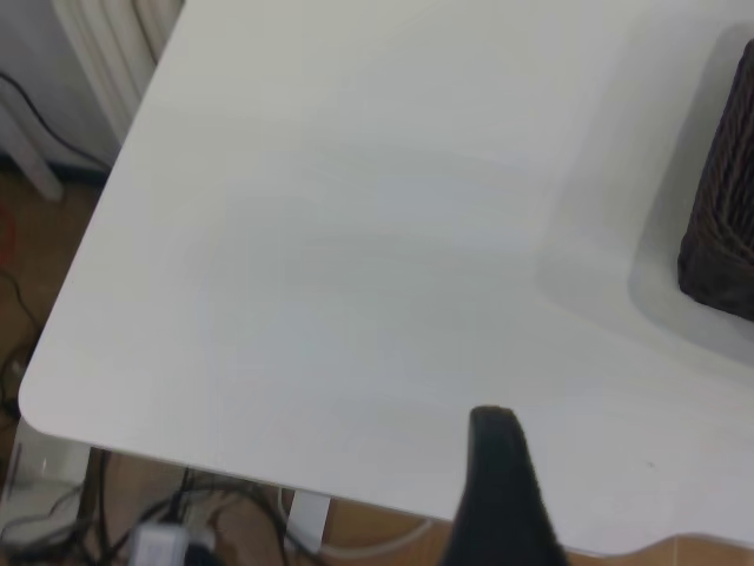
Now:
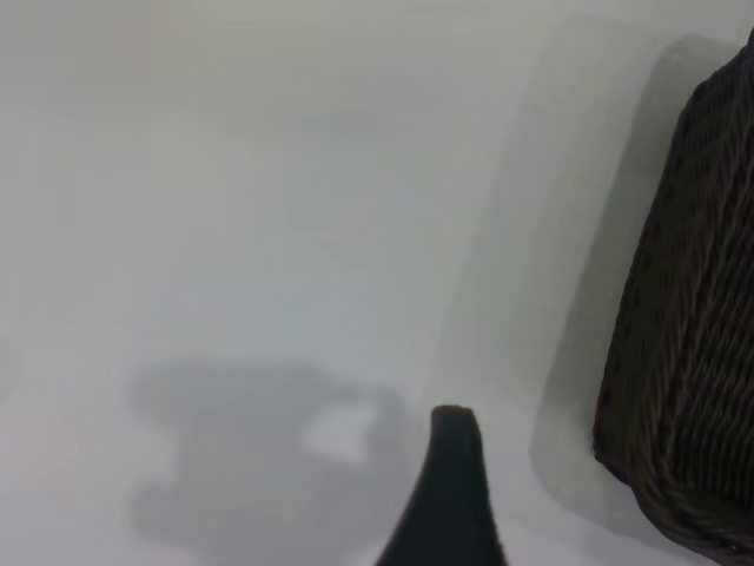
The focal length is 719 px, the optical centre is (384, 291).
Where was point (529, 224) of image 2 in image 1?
[623, 135]
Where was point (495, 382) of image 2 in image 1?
[598, 238]
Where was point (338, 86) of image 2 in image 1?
[480, 47]
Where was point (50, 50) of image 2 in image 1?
[289, 26]
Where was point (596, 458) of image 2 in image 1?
[681, 287]
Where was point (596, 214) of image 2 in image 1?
[676, 129]
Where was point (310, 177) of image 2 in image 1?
[459, 102]
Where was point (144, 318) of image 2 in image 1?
[343, 184]
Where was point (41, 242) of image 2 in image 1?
[279, 136]
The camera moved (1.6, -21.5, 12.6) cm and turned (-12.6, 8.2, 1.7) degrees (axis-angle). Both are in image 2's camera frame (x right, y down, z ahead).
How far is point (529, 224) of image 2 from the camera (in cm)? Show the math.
Same point in image 1: (623, 135)
Lens distortion: small
With the camera's turn undone = (623, 135) rotated by (12.6, -8.2, -1.7) degrees = (519, -39)
Disparity in y = -39 - 224 = -263 px
Pixels from centre = -39 - 291 = -330 px
Depth = (focal length * move down - pixels from centre * move ahead) / disparity = (719 * (-21.5) - (-330) * 12.6) / (-263) = (-15458.5 - (-4158)) / (-263) = -11300.5 / (-263) = 43.0 cm
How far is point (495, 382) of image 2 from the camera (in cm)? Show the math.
Same point in image 1: (598, 238)
Lens distortion: small
With the camera's turn undone = (598, 238) rotated by (12.6, -8.2, -1.7) degrees = (492, 73)
Disparity in y = 73 - 382 = -309 px
Pixels from centre = 73 - 291 = -218 px
Depth = (focal length * move down - pixels from centre * move ahead) / disparity = (719 * (-21.5) - (-218) * 12.6) / (-309) = (-15458.5 - (-2746.8)) / (-309) = -12711.7 / (-309) = 41.1 cm
